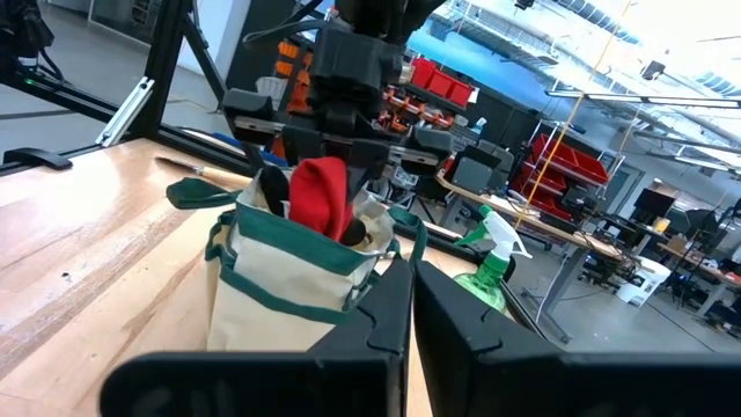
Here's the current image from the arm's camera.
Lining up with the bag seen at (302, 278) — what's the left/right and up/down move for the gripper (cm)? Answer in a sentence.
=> Move 6 cm left and 7 cm down to align with the bag seen at (302, 278).
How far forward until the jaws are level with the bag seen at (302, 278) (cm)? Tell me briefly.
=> 12 cm ahead.
